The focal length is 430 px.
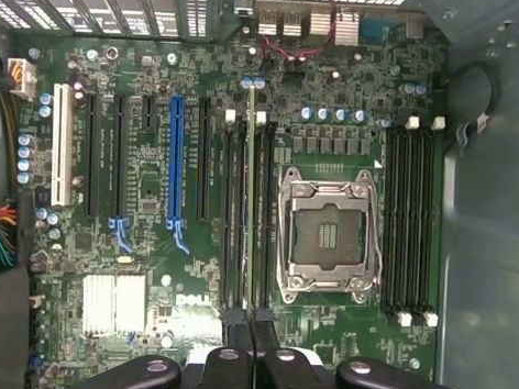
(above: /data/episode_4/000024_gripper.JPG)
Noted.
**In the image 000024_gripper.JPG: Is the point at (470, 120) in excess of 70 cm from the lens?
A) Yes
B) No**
B

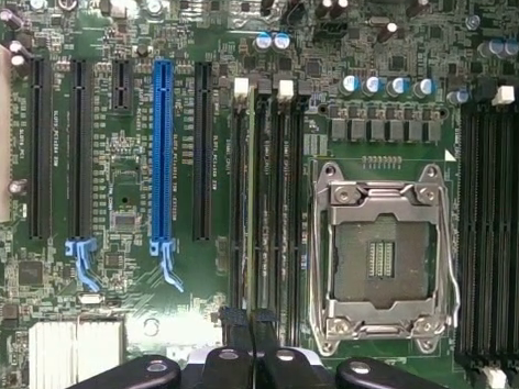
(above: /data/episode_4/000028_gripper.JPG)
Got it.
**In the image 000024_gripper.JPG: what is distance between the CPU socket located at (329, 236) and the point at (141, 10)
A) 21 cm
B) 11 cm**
A

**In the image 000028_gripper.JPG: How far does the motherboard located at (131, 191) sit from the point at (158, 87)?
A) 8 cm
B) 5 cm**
B

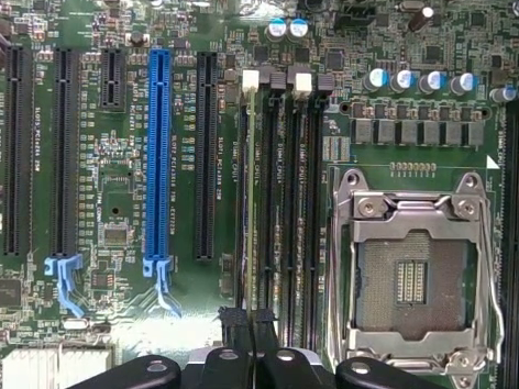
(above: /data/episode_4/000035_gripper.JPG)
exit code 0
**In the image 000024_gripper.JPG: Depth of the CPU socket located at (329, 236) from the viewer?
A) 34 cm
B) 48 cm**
A

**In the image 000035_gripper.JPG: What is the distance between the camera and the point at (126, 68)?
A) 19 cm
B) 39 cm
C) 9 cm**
A

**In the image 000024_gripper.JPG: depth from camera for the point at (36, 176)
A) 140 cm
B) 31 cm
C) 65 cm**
B

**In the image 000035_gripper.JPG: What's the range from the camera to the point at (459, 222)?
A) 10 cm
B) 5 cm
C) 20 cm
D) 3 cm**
C

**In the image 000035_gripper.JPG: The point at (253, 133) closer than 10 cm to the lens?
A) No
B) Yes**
A

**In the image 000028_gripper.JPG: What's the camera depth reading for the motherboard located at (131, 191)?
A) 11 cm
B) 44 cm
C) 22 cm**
C

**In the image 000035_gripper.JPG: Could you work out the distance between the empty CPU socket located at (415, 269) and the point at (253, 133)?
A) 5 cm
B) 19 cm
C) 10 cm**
C

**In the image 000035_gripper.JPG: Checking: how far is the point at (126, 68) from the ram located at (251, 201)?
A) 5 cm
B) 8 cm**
B

